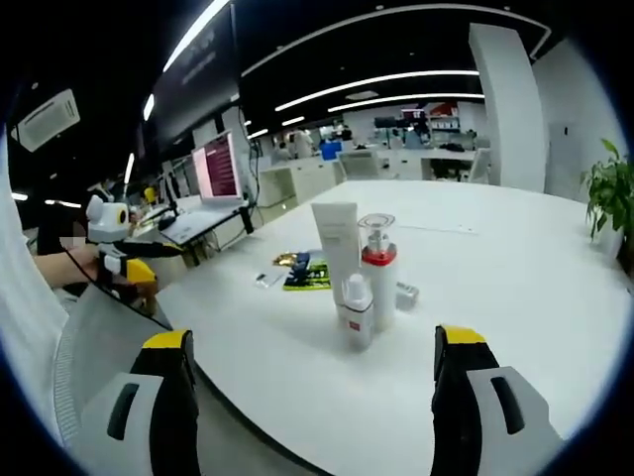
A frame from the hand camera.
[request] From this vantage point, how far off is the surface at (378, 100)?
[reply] 4.550 metres from the camera.
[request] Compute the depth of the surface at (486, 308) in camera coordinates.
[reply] 0.243 metres.
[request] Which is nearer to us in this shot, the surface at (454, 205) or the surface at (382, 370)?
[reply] Looks like the surface at (382, 370).
